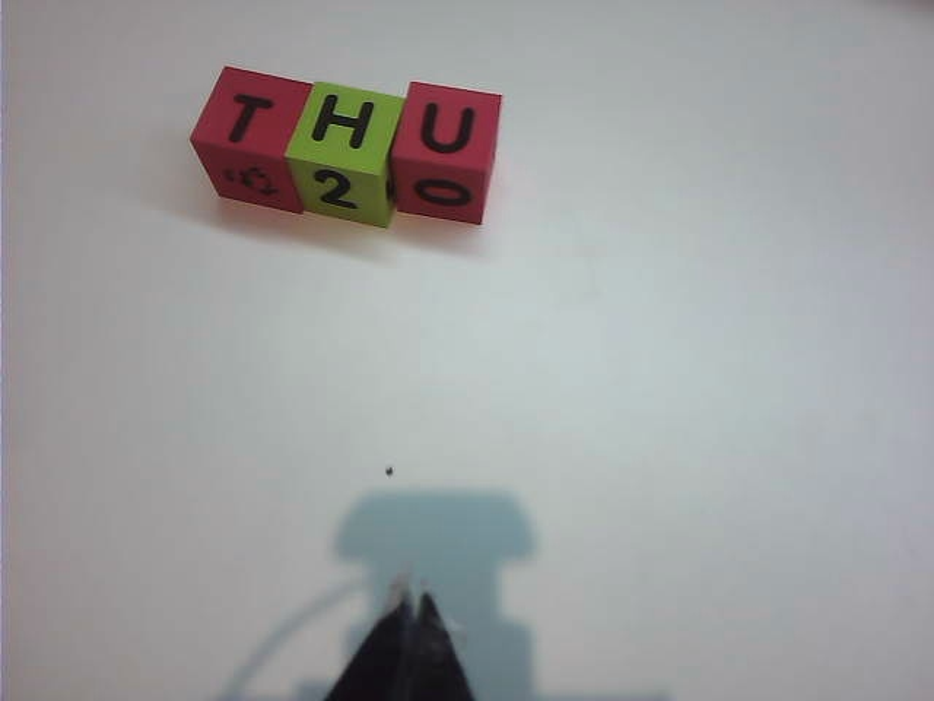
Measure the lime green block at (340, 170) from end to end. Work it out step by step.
Physical span ≈ 6.7 cm
Edges: (332, 214), (357, 90)
Span in the image = √((357 - 332)² + (214 - 90)²) = 126 px
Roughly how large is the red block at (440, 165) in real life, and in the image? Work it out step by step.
Physical span ≈ 6.7 cm
Edges: (433, 215), (453, 88)
Span in the image = √((453 - 433)² + (215 - 88)²) = 129 px
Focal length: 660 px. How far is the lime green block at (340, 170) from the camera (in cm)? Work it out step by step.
Depth = focal length · physical span / span in the image = 660 · 6.7 / 126 = 35.1 cm
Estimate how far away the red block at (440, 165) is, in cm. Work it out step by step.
Depth = focal length · physical span / span in the image = 660 · 6.7 / 129 = 34.3 cm
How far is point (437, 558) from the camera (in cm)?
31.0
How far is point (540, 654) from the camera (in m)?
0.296
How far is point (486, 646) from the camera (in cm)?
29.7
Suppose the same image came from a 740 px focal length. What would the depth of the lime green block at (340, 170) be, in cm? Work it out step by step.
Depth = focal length · physical span / span in the image = 740 · 6.7 / 126 = 39.3 cm
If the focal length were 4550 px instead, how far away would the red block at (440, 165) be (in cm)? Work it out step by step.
Depth = focal length · physical span / span in the image = 4550 · 6.7 / 129 = 236.3 cm
